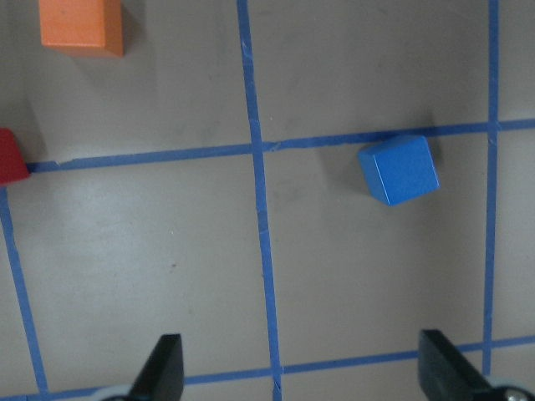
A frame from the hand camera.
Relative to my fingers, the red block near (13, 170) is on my left.
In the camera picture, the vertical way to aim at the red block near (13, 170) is up.
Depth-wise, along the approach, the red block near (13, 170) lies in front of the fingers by 193 millimeters.
